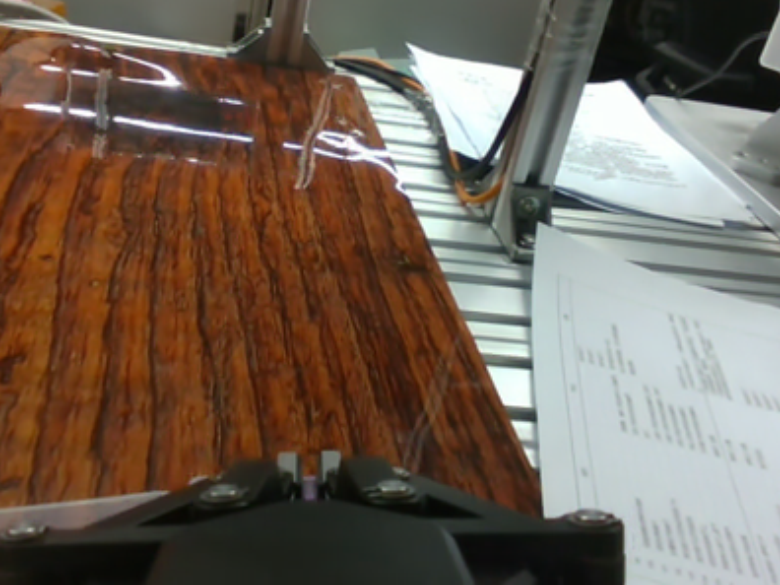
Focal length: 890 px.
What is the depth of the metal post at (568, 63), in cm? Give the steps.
True size ≈ 3.2 cm
Opposite edges: (537, 54), (590, 69)
Size in pixels = sqrt((590 - 537)^2 + (69 - 54)^2) = 55 px
Depth = focal length * true size / size in pixels = 890 * 3.2 / 55 = 51.8 cm
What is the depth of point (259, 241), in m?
0.50
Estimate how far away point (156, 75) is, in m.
0.71
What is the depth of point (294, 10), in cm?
77.8
